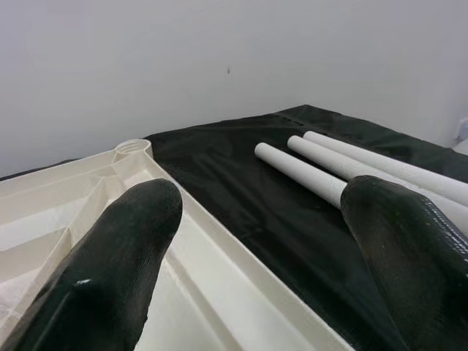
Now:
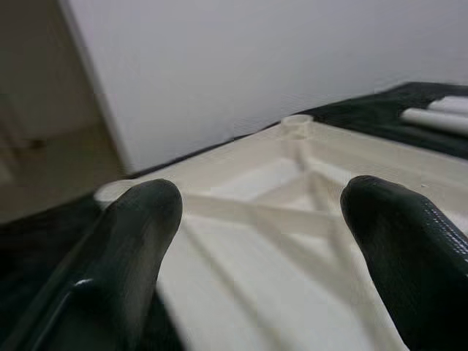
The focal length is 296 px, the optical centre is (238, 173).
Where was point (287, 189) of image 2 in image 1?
hidden
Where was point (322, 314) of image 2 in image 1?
out of view
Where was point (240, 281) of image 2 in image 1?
out of view
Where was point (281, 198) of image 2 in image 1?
hidden
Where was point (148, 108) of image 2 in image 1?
[17, 105]
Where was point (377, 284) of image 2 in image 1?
on the gripper
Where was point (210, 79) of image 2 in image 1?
[102, 79]
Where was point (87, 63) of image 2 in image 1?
out of view
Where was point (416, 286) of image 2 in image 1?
on the gripper
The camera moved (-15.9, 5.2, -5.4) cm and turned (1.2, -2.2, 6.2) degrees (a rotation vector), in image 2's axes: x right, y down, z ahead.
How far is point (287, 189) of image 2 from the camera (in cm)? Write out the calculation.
Same point in image 1: hidden, so can't triangulate
Depth: about 36.5 cm
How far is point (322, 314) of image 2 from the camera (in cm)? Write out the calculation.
Same point in image 1: out of view, so can't triangulate
Depth: about 21.2 cm
